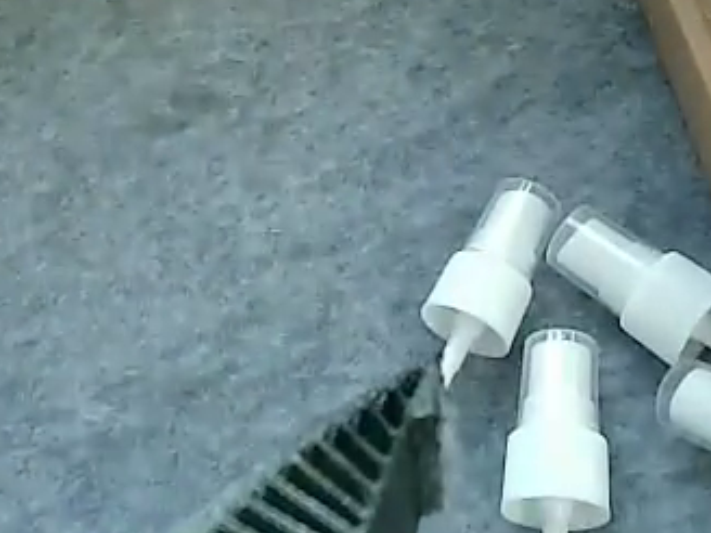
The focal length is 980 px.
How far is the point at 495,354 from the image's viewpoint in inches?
9.16

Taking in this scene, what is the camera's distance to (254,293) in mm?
265

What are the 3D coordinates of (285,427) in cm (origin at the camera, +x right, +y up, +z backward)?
(-1.7, -3.9, -24.3)

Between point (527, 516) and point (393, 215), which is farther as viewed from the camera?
point (393, 215)

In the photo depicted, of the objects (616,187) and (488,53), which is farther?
(488,53)

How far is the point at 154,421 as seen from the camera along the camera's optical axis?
0.834 feet

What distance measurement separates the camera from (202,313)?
26.6 centimetres

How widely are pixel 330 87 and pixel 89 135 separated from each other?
0.249 feet

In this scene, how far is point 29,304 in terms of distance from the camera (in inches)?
11.16

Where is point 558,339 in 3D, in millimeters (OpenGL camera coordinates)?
(46, -17, -219)

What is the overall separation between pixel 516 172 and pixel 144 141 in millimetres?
115

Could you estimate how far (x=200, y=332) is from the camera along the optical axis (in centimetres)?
26.3

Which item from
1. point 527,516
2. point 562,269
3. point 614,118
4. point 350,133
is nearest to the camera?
point 527,516

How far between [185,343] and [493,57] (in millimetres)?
118

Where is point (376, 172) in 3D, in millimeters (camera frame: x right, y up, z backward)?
(6, 26, -273)

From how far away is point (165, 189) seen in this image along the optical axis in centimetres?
29.1

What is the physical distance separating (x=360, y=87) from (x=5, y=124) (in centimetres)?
11.5

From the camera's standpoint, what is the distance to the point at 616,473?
0.215m

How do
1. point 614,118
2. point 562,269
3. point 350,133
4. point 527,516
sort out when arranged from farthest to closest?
point 350,133, point 614,118, point 562,269, point 527,516

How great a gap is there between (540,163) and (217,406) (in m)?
0.105

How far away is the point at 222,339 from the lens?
260mm

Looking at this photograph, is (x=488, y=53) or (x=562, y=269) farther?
(x=488, y=53)

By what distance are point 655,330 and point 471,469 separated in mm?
53
